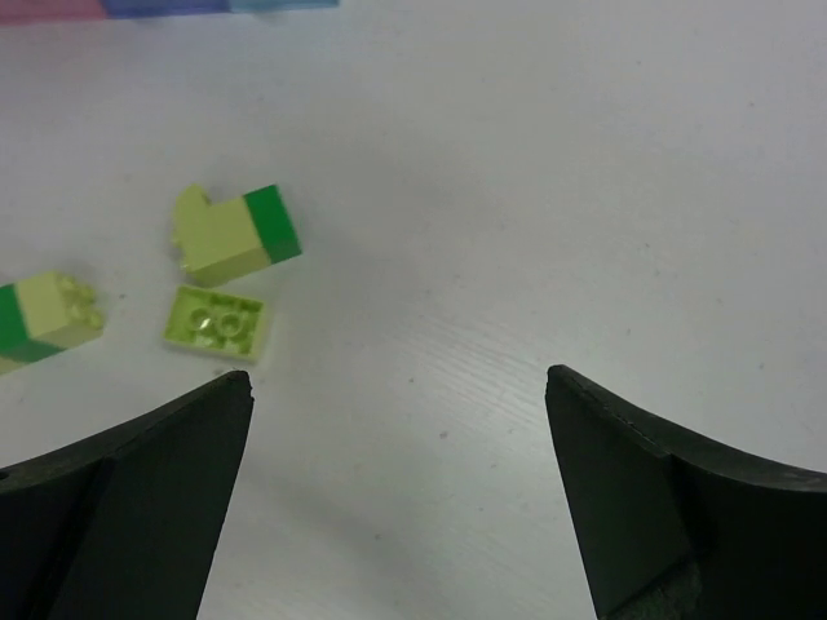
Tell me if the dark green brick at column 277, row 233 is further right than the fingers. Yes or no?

no

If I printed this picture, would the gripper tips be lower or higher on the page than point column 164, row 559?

In the picture, the gripper tips appear higher than point column 164, row 559.

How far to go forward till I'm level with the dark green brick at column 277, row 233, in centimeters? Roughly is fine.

Close to 13 centimeters.

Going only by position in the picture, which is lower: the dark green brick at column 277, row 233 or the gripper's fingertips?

In the picture, the gripper's fingertips appear lower than the dark green brick at column 277, row 233.

